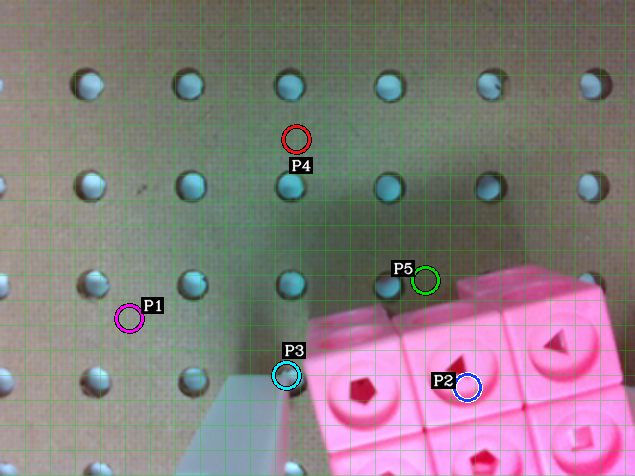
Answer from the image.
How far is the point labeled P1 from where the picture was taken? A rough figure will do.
Looks like 157 millimeters.

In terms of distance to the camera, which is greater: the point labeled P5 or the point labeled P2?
The point labeled P5 is farther.

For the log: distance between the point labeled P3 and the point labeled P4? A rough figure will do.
roughly 61 millimeters

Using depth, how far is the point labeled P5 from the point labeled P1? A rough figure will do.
Around 76 millimeters, point to point.

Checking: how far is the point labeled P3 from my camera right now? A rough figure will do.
Maybe 158 millimeters.

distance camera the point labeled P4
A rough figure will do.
It's roughly 153 millimeters from the lens.

